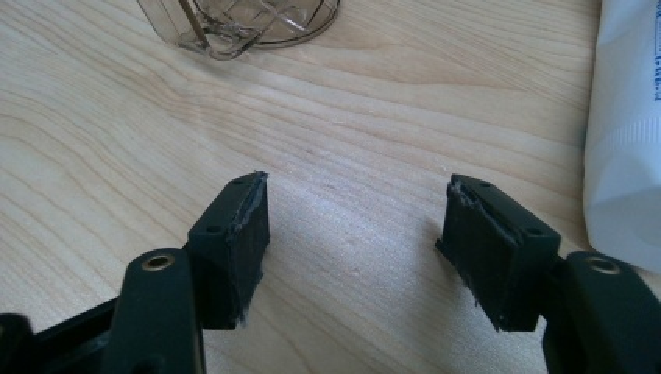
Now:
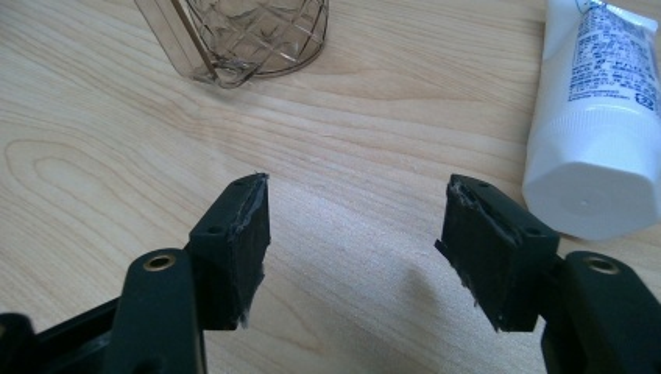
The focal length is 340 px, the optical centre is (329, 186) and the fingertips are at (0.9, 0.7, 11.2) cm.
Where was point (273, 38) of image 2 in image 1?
[278, 1]
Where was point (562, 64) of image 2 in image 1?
[637, 51]
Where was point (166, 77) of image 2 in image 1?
[147, 41]
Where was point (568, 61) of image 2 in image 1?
[645, 47]
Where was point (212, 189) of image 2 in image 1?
[199, 184]
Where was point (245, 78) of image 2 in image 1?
[243, 48]
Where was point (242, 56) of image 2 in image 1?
[240, 21]
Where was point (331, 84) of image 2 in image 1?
[345, 61]
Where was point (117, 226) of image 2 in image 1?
[80, 227]
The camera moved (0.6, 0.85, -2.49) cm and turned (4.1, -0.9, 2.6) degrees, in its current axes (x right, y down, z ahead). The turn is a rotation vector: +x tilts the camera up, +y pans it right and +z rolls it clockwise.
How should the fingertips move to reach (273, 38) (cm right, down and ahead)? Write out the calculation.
In image 1: (278, 1)
Lens distortion: small
Without the rotation = (278, 1) rotated by (-4.1, 0.9, -2.6) degrees = (278, 34)
Shift in x = 278 - 273 = 5 px, too small to triangulate
Estimated depth ≈ 16.2 cm
Right of the camera = (x - centre x) · depth / focal length = (273 - 329) · 16.2 / 340 = -2.7 cm
Down from the camera = (y - centre y) · depth / focal length = (38 - 186) · 16.2 / 340 = -7.1 cm
Offset = (right, down, depth) - fingertips = (-2.7, -7.1, 16.2) - (0.9, 0.7, 11.2) = (-3.6, -7.8, 5.0) cm
Between the fingers? no
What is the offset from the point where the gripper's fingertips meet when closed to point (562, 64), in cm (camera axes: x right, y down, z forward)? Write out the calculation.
In image 1: (637, 51)
Lens distortion: small
Without the rotation = (637, 51) rotated by (-4.1, 0.9, -2.6) degrees = (633, 63)
Shift in x = 633 - 562 = 71 px
Pixels from centre = 633 - 329 = 304 px
Depth = (focal length · move right - pixels from centre · move ahead) / shift = (340 · 0.6 - 304 · (-2.49)) / 71 = (204 - (-756.96)) / 71 = 960.96 / 71 = 13.5 cm
Right of the camera ≈ 9.4 cm
Down from the camera ≈ -4.9 cm
Offset = (right, down, depth) - fingertips = (9.4, -4.9, 13.5) - (0.9, 0.7, 11.2) = (8.5, -5.6, 2.3) cm
Between the fingers? no
